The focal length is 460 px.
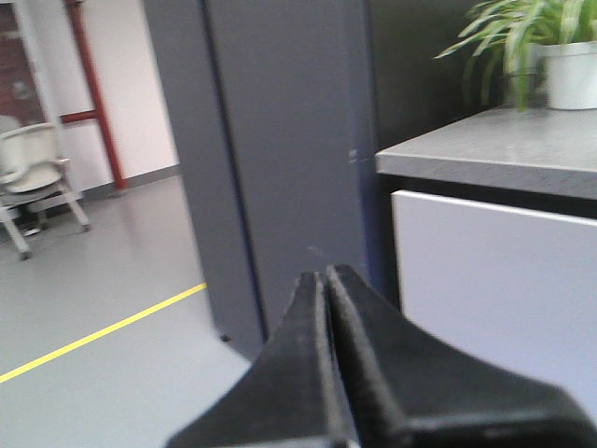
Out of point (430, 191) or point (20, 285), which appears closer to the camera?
point (430, 191)

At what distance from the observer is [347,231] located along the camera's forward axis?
40.10 inches

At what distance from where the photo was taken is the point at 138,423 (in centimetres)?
147.9

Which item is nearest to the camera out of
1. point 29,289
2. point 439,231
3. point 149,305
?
point 439,231

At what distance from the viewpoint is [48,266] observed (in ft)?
9.77

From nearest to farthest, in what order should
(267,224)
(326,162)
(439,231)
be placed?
(439,231), (326,162), (267,224)

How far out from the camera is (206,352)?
1805 millimetres

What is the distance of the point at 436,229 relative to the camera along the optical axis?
806 mm

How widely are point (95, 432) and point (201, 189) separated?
32.96 inches

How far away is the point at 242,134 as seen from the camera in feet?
4.12

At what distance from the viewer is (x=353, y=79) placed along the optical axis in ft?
2.96

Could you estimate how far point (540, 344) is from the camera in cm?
71.0

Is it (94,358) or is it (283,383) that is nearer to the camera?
(283,383)

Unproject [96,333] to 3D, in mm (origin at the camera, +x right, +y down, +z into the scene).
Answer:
(-852, 577, 2066)

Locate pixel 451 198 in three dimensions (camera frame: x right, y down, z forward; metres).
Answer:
(0.277, -0.010, 0.785)

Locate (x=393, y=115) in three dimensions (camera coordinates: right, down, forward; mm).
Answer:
(225, -190, 985)

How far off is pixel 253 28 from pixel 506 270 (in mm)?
749

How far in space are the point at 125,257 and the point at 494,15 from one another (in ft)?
8.42

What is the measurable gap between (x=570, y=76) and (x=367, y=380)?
3.373 ft

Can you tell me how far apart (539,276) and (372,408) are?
719 millimetres

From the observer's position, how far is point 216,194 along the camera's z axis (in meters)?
1.48

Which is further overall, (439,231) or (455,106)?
(455,106)

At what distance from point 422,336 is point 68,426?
5.743ft
